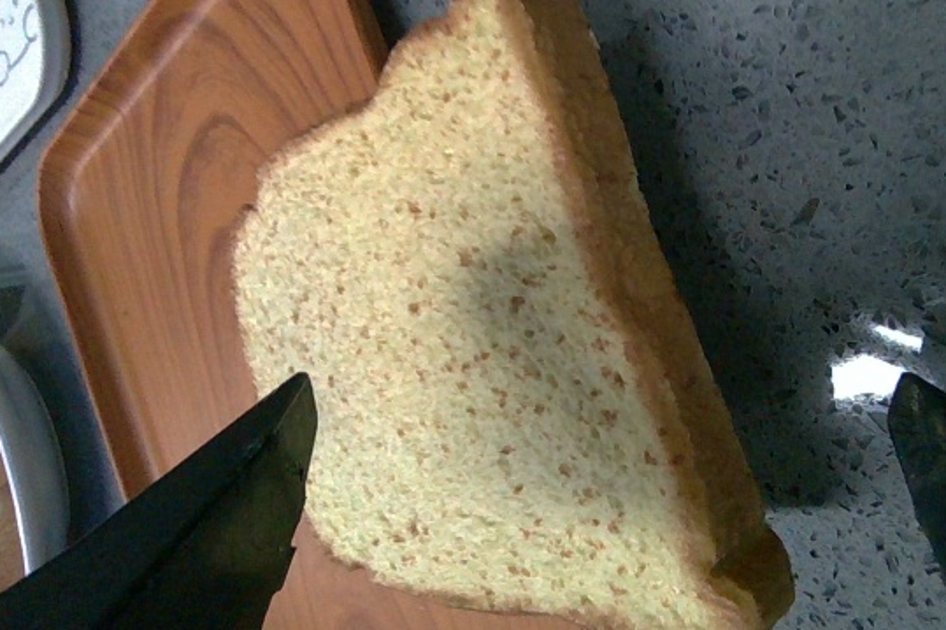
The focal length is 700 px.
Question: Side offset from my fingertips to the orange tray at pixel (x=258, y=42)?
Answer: Something like 88 millimeters to the left.

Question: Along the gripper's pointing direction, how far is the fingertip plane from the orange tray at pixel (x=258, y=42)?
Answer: Close to 129 millimeters.

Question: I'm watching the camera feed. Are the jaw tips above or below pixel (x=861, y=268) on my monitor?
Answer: The jaw tips appear below pixel (x=861, y=268) in the image.

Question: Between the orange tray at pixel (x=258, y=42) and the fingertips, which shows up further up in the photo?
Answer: In the photo, the orange tray at pixel (x=258, y=42) appears further up.

